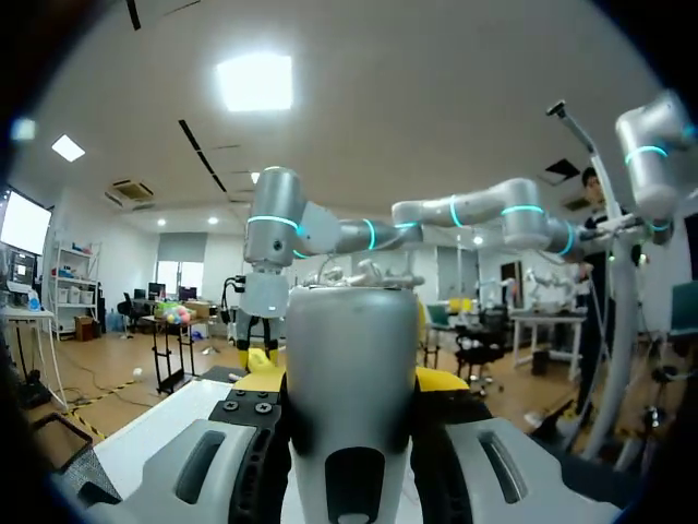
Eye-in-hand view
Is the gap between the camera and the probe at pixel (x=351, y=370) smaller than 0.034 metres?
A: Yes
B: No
B: No

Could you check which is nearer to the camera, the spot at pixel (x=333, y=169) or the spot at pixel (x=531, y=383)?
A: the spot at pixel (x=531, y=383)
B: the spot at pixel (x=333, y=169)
A: the spot at pixel (x=531, y=383)

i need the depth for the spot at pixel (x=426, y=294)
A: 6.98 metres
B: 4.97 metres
B: 4.97 metres

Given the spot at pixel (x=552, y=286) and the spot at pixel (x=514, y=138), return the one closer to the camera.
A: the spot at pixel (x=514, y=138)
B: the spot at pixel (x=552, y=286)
A: the spot at pixel (x=514, y=138)

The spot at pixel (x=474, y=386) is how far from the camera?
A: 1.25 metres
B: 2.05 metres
B: 2.05 metres

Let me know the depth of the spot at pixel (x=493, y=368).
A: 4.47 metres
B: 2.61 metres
B: 2.61 metres

